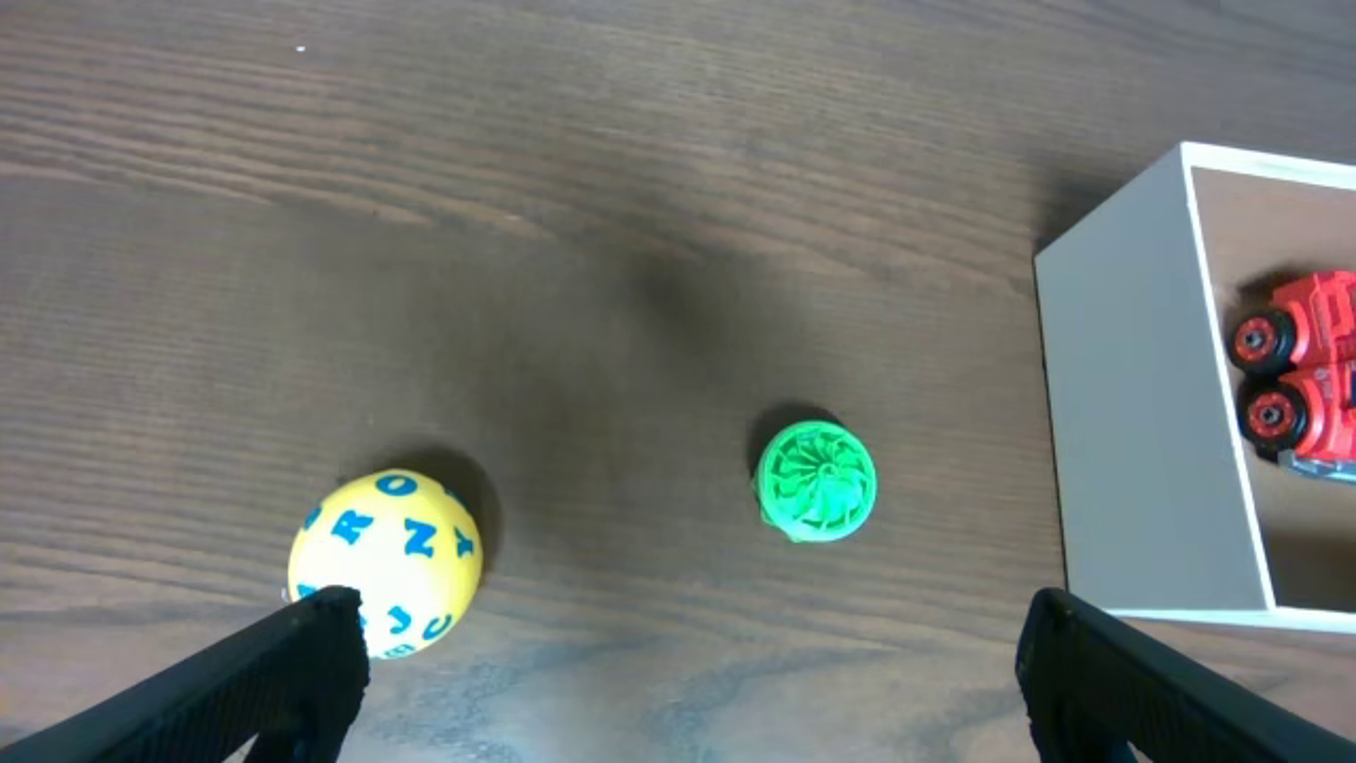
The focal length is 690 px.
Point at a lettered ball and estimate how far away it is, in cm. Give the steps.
Position in the image: (388, 539)
Endpoints: (317, 505), (463, 611)
Span in pixels = sqrt((463 - 317)^2 + (611 - 505)^2) = 180 px
Real span: about 6.3 cm
Distance from the camera = focal length * real span / span in pixels = 690 * 6.3 / 180 = 24.1 cm
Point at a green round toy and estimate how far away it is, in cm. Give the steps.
Position in the image: (816, 469)
Endpoints: (755, 481), (876, 481)
Span in pixels = 876 - 755 = 121 px
Real span: about 5.2 cm
Distance from the camera = focal length * real span / span in pixels = 690 * 5.2 / 121 = 29.7 cm
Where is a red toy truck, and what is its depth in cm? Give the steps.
Position in the image: (1293, 335)
Endpoints: (1286, 284), (1302, 367)
Span in pixels = sqrt((1302 - 1286)^2 + (367 - 284)^2) = 85 px
Real span: about 4.4 cm
Distance from the camera = focal length * real span / span in pixels = 690 * 4.4 / 85 = 35.7 cm
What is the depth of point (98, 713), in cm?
6.1
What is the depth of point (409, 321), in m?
0.320
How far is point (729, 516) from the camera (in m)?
0.312
